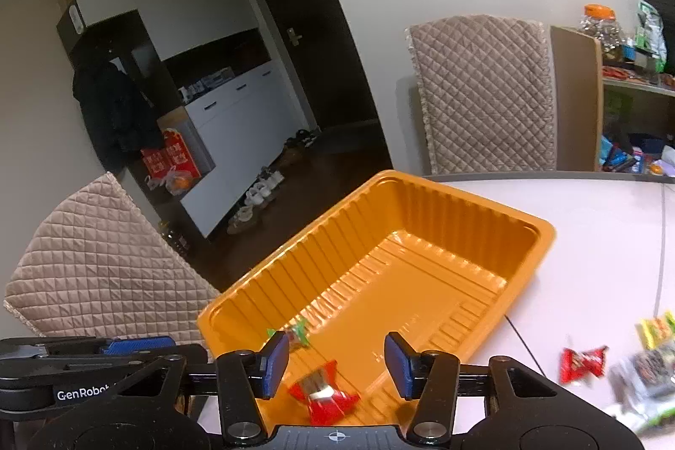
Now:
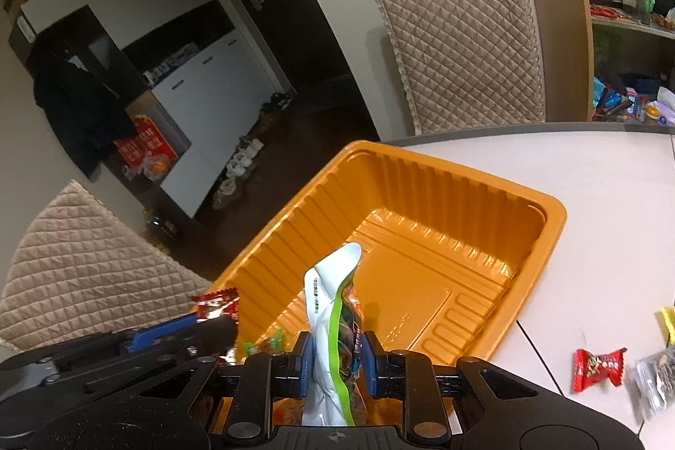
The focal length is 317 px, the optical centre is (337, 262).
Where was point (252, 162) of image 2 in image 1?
[270, 193]
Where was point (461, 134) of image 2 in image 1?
[475, 176]
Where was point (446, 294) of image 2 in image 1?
[452, 300]
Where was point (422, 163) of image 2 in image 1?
[441, 191]
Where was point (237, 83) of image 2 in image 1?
[266, 114]
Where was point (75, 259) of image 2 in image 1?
[97, 246]
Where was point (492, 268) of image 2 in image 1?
[493, 282]
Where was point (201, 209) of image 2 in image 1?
[215, 232]
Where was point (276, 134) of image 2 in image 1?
[297, 170]
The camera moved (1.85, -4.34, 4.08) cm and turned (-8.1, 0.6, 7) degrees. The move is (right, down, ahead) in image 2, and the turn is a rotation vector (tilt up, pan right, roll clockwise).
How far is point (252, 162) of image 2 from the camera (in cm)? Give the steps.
Same point in image 1: (270, 193)
Lens distortion: small
Corrected for the turn = (270, 193) rotated by (8.1, -0.6, -7) degrees = (253, 154)
Disparity in y = 154 - 162 = -8 px, too small to triangulate
Depth by eye ~ 212.4 cm
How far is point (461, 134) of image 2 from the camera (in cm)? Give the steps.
Same point in image 1: (475, 176)
Lens distortion: too large to triangulate
Depth by eye ~ 35.2 cm
